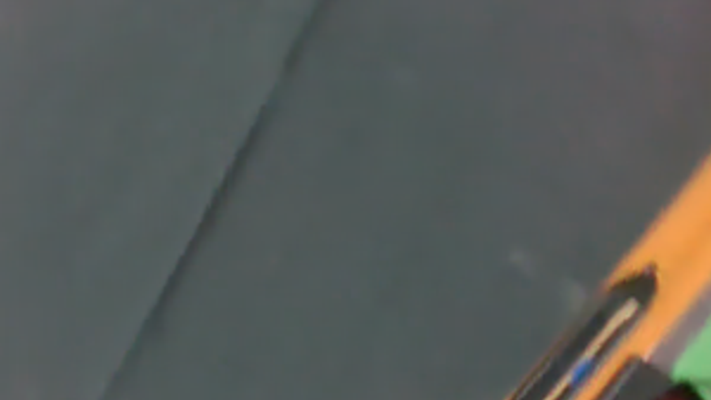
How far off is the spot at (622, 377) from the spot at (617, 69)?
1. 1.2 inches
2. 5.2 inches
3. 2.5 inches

2

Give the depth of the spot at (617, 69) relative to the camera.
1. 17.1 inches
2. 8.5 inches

1

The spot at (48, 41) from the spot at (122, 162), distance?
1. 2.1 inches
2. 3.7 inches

1

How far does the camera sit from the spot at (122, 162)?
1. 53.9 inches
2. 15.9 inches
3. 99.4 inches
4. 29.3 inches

2

